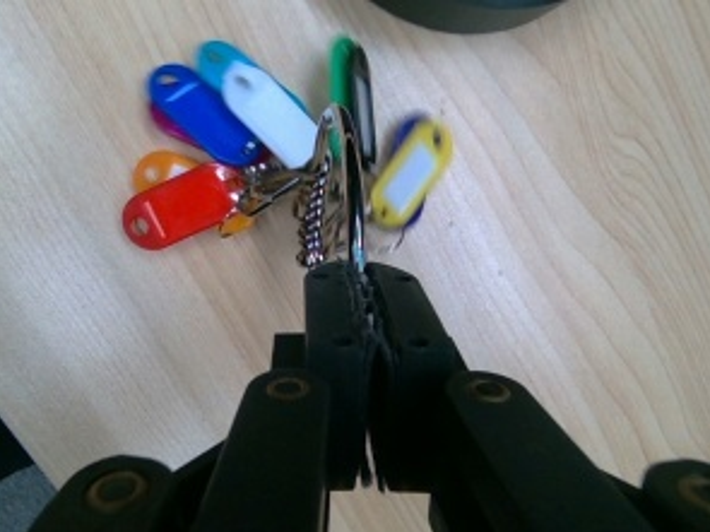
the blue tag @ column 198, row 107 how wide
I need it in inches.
0.7 inches.
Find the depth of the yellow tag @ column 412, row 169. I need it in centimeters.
21.3 centimeters.
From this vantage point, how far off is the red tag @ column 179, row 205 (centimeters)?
19.2 centimeters.
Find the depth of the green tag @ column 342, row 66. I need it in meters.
0.197 meters.
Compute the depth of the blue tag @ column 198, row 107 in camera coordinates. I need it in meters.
0.188 meters.
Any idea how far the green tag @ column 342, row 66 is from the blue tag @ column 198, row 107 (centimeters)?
5.6 centimeters.
